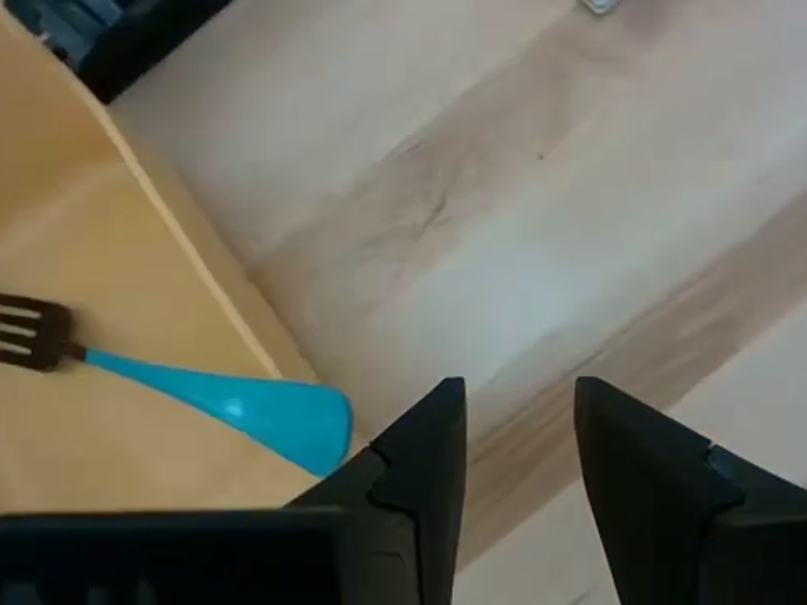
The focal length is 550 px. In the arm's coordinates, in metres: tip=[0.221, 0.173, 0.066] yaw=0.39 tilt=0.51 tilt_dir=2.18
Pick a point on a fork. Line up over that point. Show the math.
Fork: pixel (7, 328)
Spot straight below the gripper: (529, 397)
Offset right in the picture ≈ -0.192 m
Offset up in the picture ≈ 0.026 m
Picture right, in the arm's axes = (cos(yaw), sin(yaw)) = (cos(0.39), sin(0.39)) = (0.925, 0.380)
Picture up, in the arm's axes = (-sin(yaw), cos(yaw)) = (-0.380, 0.925)
Move = offset right × picture right + offset up × picture up = -0.192 × (0.925, 0.380) + 0.026 × (-0.380, 0.925) = (-0.187, -0.049) m
New position = tip + move = (0.221, 0.173) + (-0.187, -0.049) = (0.034, 0.124) m
Length of the move = √((-0.187)² + (-0.049)²) = 0.193 m
Lined up before the move (within 0.02 m)? 0.193 ≥ 0.02, so no
